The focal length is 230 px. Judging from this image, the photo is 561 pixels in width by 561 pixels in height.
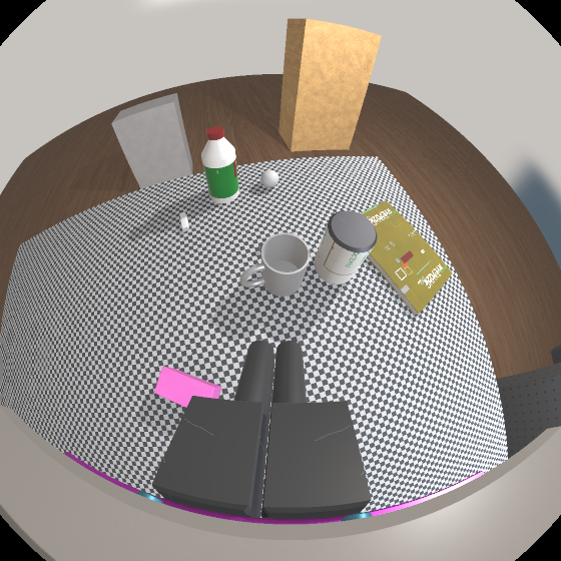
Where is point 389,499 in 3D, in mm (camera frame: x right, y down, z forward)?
(179, 361, 218)

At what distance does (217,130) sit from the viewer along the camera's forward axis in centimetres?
31.9

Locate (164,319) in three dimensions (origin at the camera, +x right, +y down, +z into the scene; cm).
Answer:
(-18.9, 6.3, 33.6)

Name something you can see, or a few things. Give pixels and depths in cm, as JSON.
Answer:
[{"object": "plug", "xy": [184, 221], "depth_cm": 40.7}, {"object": "bottle", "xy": [220, 166], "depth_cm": 36.3}, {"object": "ball", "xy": [269, 178], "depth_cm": 44.3}, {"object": "book", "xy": [405, 257], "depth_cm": 40.0}, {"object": "block", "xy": [183, 387], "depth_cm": 24.8}, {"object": "can", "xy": [344, 246], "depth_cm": 28.6}]

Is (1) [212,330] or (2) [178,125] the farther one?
(2) [178,125]

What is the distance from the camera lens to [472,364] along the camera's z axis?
0.32 meters

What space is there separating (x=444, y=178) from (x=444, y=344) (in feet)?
7.85

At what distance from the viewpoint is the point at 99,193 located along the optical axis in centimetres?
144.1

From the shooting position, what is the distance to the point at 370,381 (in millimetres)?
313

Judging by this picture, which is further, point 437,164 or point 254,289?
point 437,164

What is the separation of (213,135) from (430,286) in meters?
0.48

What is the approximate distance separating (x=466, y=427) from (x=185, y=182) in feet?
2.64

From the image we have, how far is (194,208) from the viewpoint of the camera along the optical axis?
439 millimetres

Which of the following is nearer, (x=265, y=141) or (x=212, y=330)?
(x=212, y=330)

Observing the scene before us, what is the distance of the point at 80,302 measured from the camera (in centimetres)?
33.1

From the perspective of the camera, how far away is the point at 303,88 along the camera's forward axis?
46.78 inches

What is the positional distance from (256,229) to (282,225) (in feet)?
0.16

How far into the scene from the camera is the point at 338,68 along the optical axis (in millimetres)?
1058
